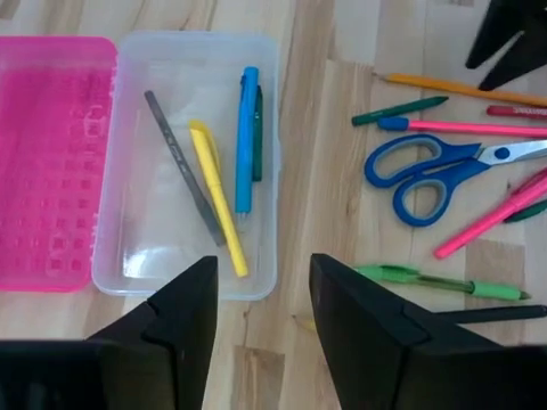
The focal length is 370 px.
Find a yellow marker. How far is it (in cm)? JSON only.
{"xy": [205, 148], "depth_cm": 30.8}
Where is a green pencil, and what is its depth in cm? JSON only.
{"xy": [426, 103], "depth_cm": 32.1}
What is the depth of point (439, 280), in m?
0.28
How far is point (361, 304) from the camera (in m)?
0.07
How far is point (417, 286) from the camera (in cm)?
28.8
